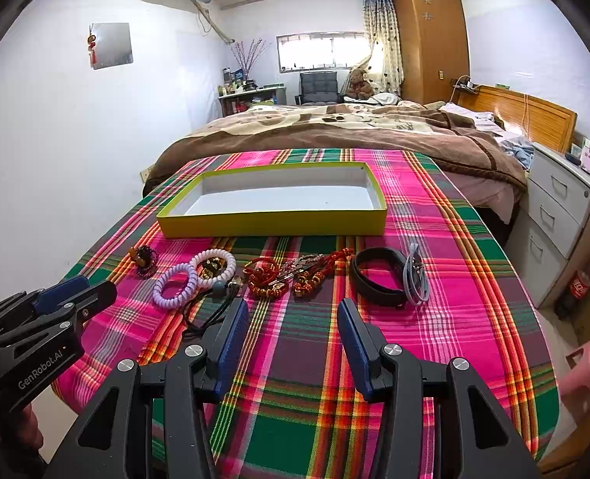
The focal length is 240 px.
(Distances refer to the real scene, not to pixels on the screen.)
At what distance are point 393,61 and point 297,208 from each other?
2.98 metres

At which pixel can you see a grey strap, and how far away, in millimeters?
(416,277), 175 millimeters

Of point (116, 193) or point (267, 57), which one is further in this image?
point (267, 57)

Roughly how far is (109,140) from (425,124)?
1953 millimetres

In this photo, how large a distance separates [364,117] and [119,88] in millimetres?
1652

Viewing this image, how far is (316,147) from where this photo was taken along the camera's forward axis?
0.83m

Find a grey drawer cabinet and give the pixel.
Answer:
(555,225)

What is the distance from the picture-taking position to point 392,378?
0.215ft

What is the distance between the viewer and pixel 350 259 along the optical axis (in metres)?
0.23

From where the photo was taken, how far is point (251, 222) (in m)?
0.26

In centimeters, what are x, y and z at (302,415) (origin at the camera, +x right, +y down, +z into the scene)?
(0.5, 10.7, 11.6)

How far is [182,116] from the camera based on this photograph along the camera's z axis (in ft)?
6.09

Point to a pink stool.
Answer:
(582,372)

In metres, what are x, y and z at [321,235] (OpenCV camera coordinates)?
(0.029, -0.005, 0.261)

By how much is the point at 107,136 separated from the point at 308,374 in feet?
5.78

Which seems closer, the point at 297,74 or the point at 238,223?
the point at 238,223

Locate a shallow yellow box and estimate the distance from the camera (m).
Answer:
(273, 225), 0.258 m

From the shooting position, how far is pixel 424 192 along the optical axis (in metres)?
0.33

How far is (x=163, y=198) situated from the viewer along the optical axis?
1.331 feet

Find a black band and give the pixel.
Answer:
(377, 279)

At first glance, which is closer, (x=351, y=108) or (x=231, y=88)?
(x=351, y=108)

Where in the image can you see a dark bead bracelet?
(145, 260)

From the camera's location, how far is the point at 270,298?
0.650 ft
